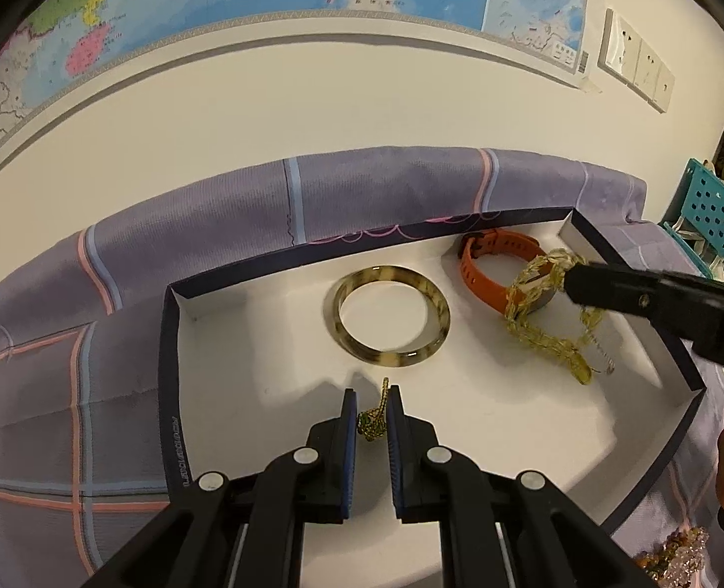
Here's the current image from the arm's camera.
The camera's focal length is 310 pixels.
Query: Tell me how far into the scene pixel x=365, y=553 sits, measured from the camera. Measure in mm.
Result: About 88 mm
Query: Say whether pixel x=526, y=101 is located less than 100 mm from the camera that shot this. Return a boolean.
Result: False
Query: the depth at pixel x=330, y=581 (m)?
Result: About 0.079 m
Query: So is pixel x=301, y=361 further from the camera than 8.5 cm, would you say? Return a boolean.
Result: True
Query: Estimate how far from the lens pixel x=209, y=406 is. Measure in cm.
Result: About 12.6 cm
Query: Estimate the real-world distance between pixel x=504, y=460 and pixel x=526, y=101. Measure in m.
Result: About 0.301 m
